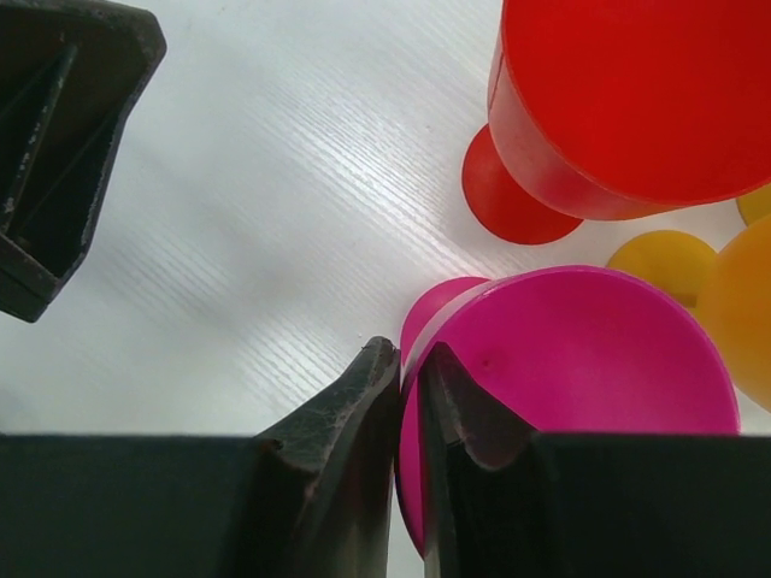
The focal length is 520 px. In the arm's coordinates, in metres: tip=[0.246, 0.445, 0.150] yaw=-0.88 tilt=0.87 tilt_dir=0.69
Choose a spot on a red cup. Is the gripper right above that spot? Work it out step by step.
Red cup: pixel (663, 101)
Going straight down, the gripper lands at: (410, 318)
Gap right in the picture ≈ 0.075 m
Gap up in the picture ≈ 0.073 m
Picture right, in the arm's axes = (cos(yaw), sin(yaw)) = (cos(-0.88), sin(-0.88)) = (0.637, -0.771)
Picture up, in the arm's axes = (-sin(yaw), cos(yaw)) = (0.771, 0.637)
Move = gap right * picture right + gap up * picture up = 0.075 * (0.637, -0.771) + 0.073 * (0.771, 0.637) = (0.104, -0.011) m
Goal = tip + move = (0.246, 0.445) + (0.104, -0.011) = (0.350, 0.434) m
Length of the move = sqrt(0.104^2 + (-0.011)^2) = 0.105 m
Lined up (within 0.02 m)? 0.105 >= 0.02, so no
